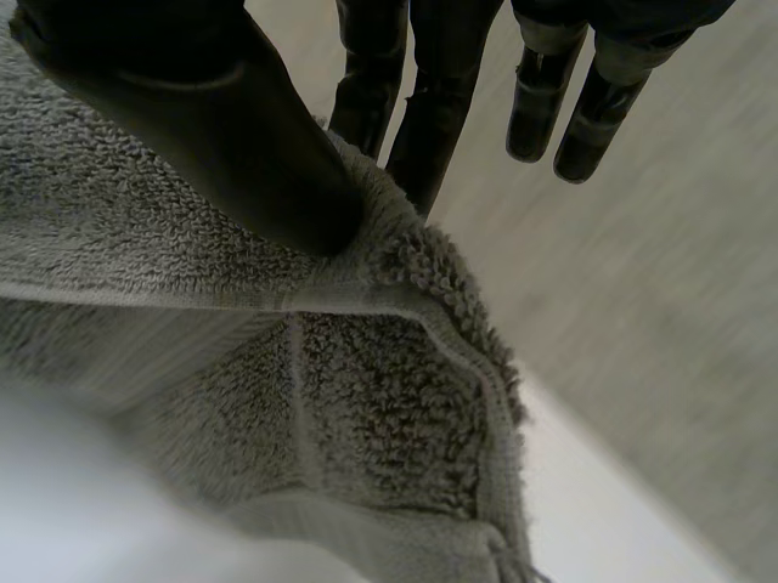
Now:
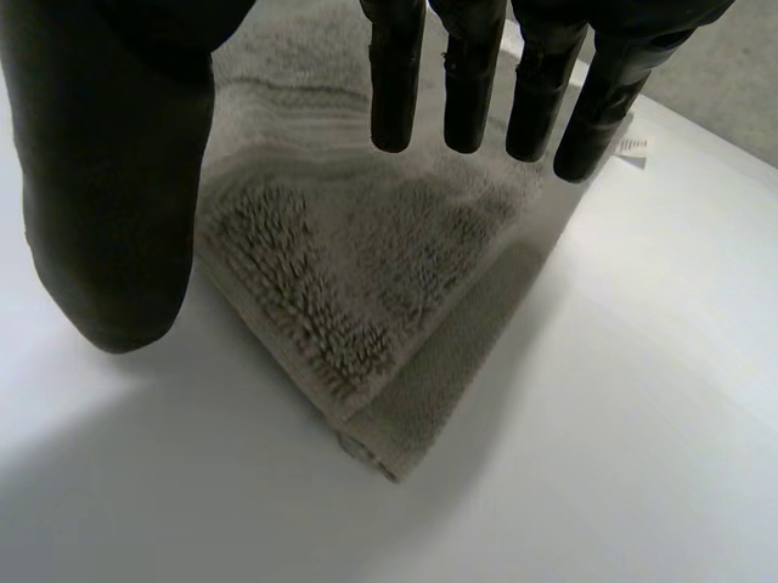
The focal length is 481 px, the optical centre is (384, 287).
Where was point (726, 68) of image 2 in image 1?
[581, 352]
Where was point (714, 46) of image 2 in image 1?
[571, 329]
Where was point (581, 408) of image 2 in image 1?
out of view
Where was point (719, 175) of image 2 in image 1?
[548, 481]
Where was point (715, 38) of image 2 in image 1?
[572, 322]
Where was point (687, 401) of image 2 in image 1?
out of view
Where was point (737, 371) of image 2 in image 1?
out of view
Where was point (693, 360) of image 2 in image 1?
out of view
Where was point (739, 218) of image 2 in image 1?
[549, 553]
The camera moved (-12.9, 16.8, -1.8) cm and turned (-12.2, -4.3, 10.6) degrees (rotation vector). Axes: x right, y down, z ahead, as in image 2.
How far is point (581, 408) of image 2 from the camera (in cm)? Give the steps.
In image 1: out of view, so can't triangulate
Depth by eye ≈ 26.4 cm
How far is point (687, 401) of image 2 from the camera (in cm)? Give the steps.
In image 1: out of view, so can't triangulate
Depth by eye ≈ 28.5 cm
